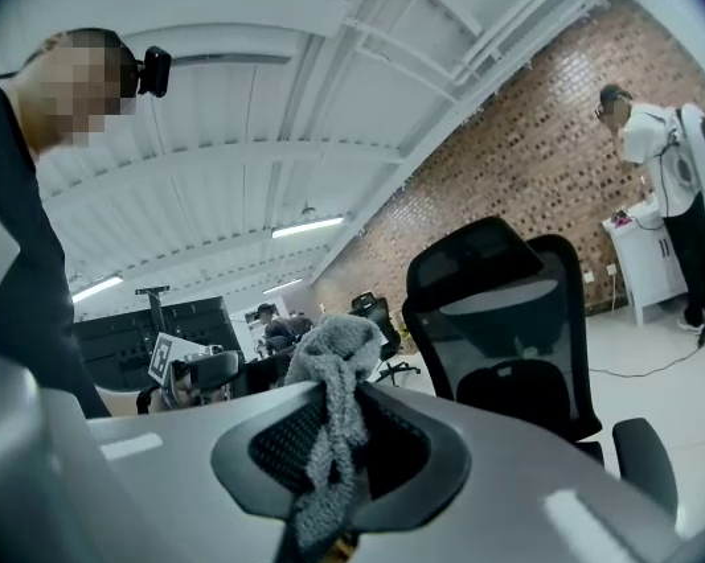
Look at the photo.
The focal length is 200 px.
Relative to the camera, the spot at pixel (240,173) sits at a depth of 1.83 meters.
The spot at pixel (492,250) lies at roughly 0.40 meters from the camera.
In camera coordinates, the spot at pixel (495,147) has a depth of 1.63 meters.
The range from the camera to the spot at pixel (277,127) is 1.53 meters.
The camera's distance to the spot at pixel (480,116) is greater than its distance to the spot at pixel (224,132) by 0.29 meters.
